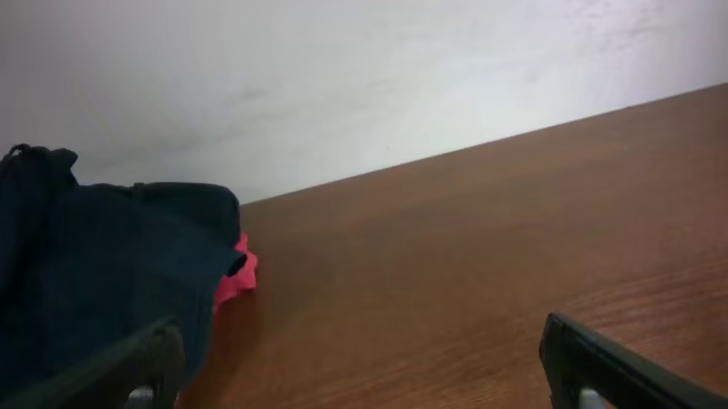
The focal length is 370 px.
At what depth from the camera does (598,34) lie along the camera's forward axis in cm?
61.2

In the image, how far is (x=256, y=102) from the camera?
0.562 m

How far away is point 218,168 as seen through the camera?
0.595 metres

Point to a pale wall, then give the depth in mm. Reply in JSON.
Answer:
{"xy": [375, 78], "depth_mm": 578}

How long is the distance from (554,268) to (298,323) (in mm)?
252

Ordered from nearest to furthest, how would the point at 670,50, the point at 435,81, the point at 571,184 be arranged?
the point at 571,184 < the point at 435,81 < the point at 670,50

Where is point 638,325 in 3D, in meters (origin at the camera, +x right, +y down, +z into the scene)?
(0.211, 0.093, 0.283)

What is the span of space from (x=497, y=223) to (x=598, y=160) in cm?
21.1

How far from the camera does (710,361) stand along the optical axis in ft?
0.815

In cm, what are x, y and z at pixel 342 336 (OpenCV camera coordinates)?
(-2.0, 11.8, 33.0)

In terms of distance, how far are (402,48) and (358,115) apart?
0.397ft

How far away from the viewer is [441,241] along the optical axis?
16.82 inches

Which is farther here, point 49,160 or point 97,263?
point 49,160

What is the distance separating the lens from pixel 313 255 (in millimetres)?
454

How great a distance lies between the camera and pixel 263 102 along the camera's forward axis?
0.563 meters

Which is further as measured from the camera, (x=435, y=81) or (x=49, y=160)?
(x=435, y=81)

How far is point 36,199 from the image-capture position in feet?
1.068

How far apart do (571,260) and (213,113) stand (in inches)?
20.18
